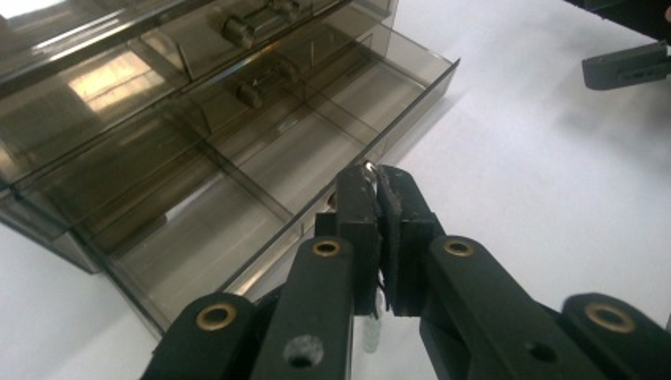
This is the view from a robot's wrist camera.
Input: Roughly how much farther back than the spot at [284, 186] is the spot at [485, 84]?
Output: 60 millimeters
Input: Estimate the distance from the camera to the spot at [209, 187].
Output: 196 millimeters
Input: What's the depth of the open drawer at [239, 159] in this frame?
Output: 206 millimeters
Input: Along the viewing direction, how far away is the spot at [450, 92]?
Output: 253 millimeters
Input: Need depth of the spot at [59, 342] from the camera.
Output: 152 millimeters
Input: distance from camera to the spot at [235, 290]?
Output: 154 millimeters
